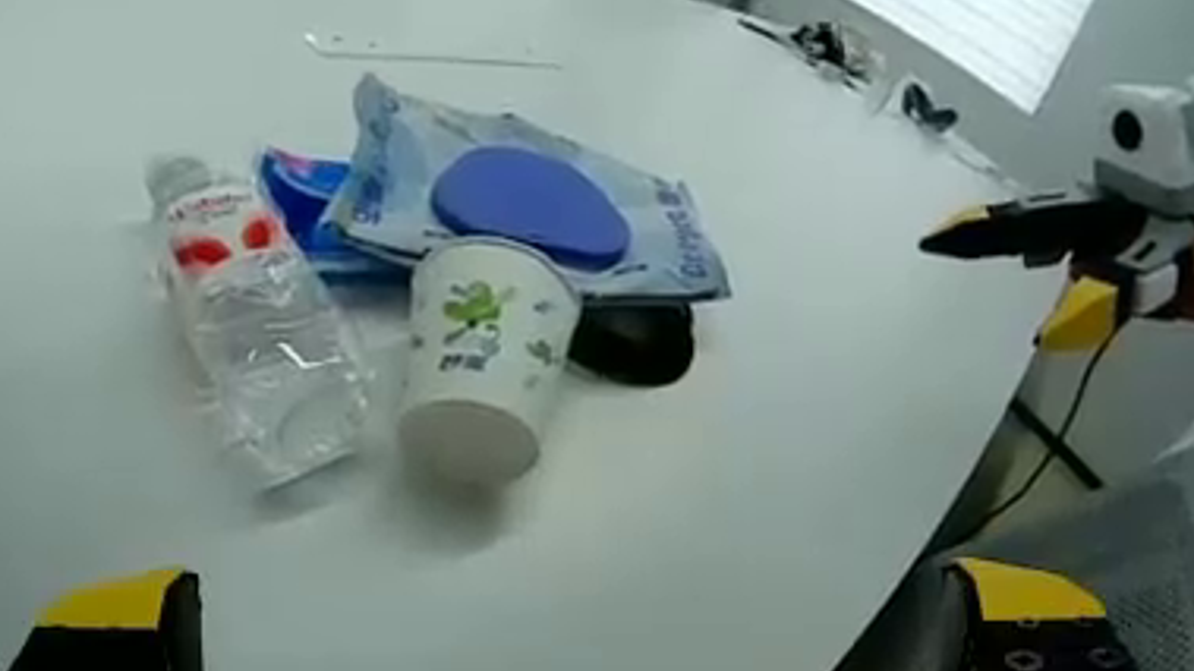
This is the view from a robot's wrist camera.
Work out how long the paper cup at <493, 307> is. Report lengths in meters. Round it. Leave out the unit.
0.10

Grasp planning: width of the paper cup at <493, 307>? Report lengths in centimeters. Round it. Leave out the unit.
6

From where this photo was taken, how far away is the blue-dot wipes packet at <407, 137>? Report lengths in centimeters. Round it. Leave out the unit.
34

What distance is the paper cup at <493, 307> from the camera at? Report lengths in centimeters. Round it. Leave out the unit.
25

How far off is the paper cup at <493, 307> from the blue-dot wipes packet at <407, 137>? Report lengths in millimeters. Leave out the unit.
140

